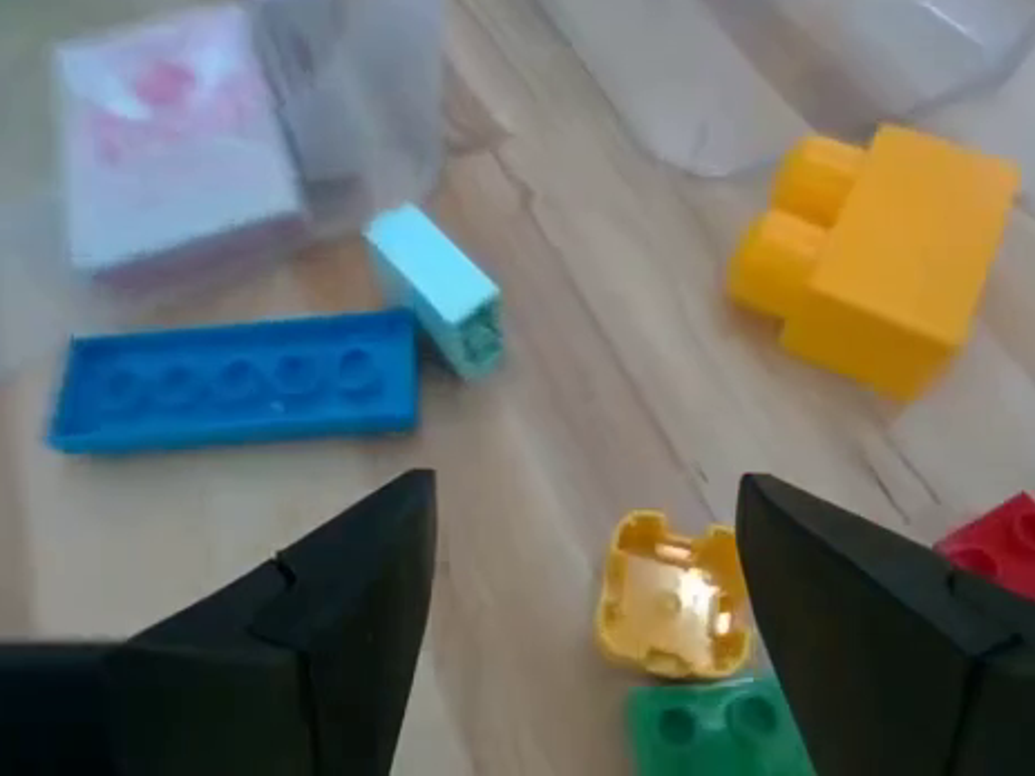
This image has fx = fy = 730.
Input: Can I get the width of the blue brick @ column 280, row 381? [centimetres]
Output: To fit around the blue brick @ column 280, row 381, the fingers should spread 3 centimeters.
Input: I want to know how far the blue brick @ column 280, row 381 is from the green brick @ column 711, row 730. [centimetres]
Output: A straight line from the blue brick @ column 280, row 381 to the green brick @ column 711, row 730 would be 13 centimeters long.
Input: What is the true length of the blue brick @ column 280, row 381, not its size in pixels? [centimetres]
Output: At its longest, the blue brick @ column 280, row 381 measures roughly 10 centimeters.
